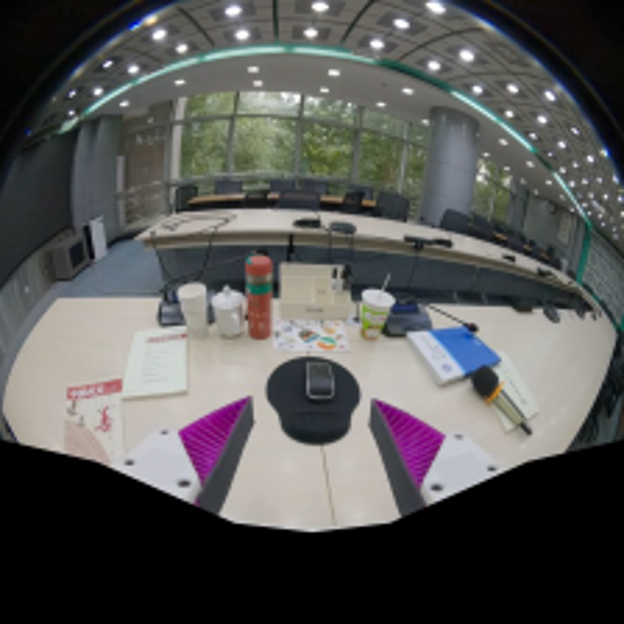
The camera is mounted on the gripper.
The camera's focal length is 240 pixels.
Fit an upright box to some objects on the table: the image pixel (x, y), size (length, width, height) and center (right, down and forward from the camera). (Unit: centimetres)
black mouse pad: [307, 422], [20.6, 19.9, 1.6], [-0.3, 18.2, 50.7] cm

